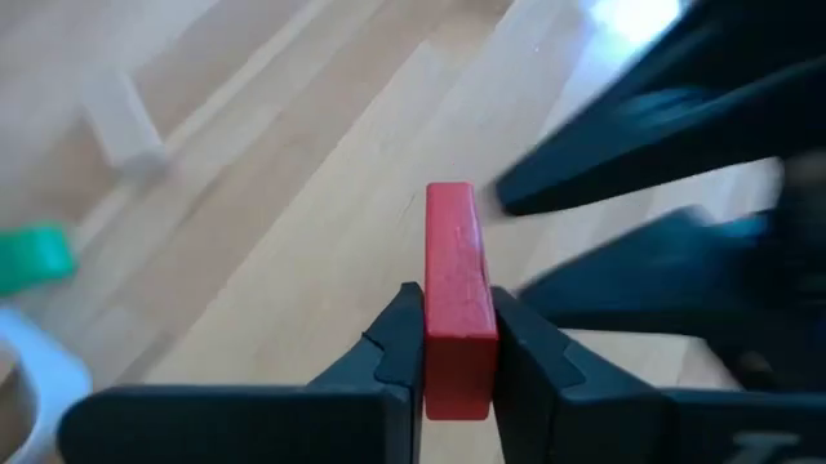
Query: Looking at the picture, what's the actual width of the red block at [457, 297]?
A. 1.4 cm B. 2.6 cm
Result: A
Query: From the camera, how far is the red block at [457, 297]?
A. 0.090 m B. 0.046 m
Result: A
